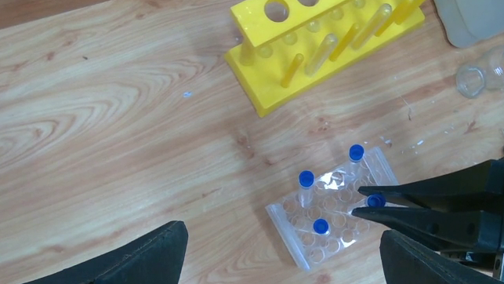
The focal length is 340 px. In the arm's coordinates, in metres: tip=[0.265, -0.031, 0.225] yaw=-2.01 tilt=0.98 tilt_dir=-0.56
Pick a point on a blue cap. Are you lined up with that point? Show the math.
Blue cap: pixel (357, 151)
Where the gripper would land if lowered vertically: (249, 226)
Offset right in the picture ≈ 0.087 m
Offset up in the picture ≈ 0.067 m
Picture right, in the arm's axes = (cos(yaw), sin(yaw)) = (cos(-2.01), sin(-2.01)) = (-0.425, -0.905)
Picture up, in the arm's axes = (-sin(yaw), cos(yaw)) = (0.905, -0.425)
Move = offset right × picture right + offset up × picture up = 0.087 × (-0.425, -0.905) + 0.067 × (0.905, -0.425) = (0.024, -0.107) m
Target = tip + move = (0.265, -0.031) + (0.024, -0.107) = (0.289, -0.138) m
Distance to move = √(0.024² + (-0.107)²) = 0.110 m
Lined up (within 0.02 m)? 0.110 ≥ 0.02, so no
